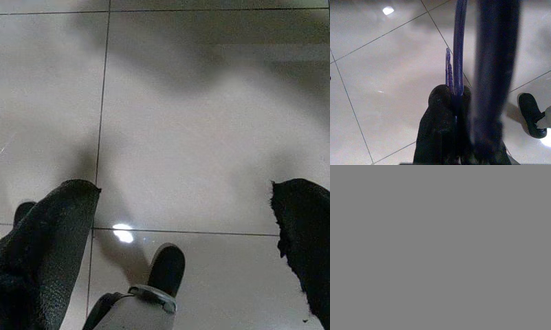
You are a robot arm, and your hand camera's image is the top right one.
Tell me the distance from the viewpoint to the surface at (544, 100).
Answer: 606 mm
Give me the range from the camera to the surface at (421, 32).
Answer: 738 mm
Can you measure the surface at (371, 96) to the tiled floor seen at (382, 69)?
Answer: 150 mm
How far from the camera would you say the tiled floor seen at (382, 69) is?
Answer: 727 mm
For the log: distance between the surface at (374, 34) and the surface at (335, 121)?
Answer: 499 mm
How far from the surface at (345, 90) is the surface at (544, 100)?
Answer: 960 mm
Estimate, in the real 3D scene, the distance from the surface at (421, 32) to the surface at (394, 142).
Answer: 564 mm
